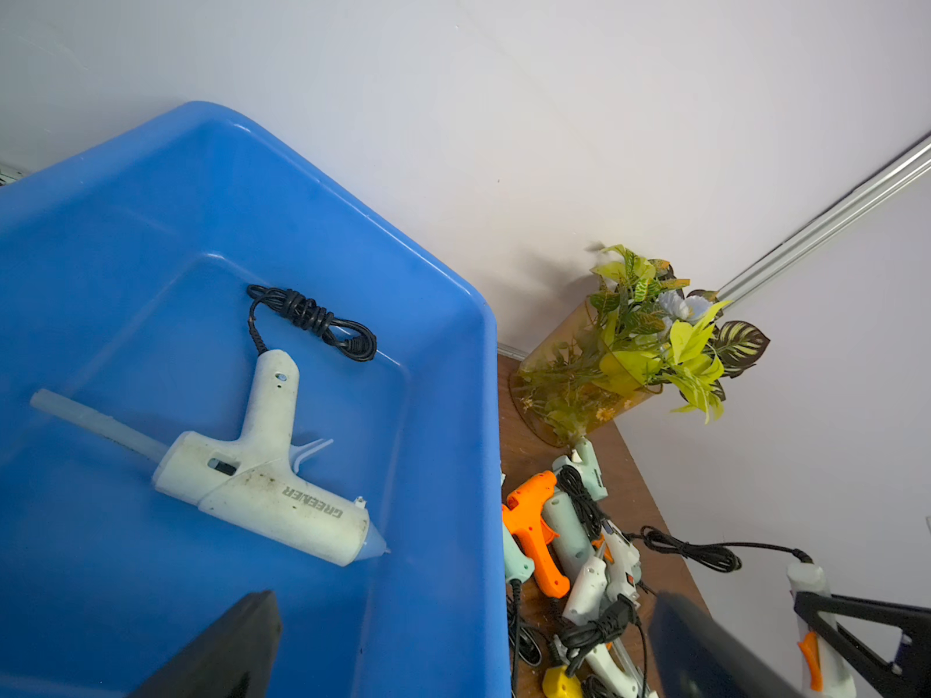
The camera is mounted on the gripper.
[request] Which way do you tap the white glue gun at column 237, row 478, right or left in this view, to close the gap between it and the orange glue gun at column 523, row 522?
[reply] right
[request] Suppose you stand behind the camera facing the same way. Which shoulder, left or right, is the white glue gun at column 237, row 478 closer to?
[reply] left
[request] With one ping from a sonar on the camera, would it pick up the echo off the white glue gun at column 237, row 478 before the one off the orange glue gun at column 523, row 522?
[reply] yes
